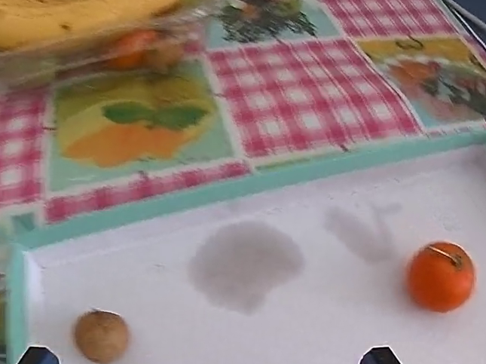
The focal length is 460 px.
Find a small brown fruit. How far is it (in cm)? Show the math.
Pixel: (101, 334)
Opposite edges: (74, 337), (129, 337)
Apparent size = 129 − 74 = 55 px
Physical size ≈ 2.5 cm
Depth = focal length × physical size / apparent size = 460 × 2.5 / 55 = 20.9 cm
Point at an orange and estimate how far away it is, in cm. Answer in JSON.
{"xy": [440, 276], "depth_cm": 20.0}
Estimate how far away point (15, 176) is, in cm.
27.1
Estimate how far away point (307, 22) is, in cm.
36.1
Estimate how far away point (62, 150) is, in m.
0.28
